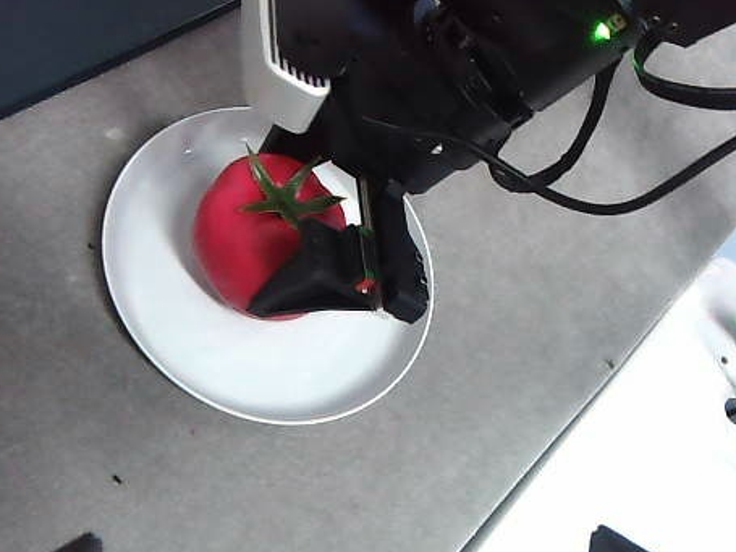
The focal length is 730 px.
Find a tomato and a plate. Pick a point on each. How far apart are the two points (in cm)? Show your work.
Tomato: pixel (245, 233), depth ≈ 35.5 cm
Plate: pixel (316, 368), depth ≈ 40.8 cm
Offset across the image ≈ 7.2 cm
Depth offset = 40.8 - 35.5 = 5.3 cm
Total distance = √(offset across the image² + depth offset²) = √(7.2² + 5.3²) = 8.9 cm
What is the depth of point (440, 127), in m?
0.289
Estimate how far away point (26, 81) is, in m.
0.391
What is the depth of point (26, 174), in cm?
38.4
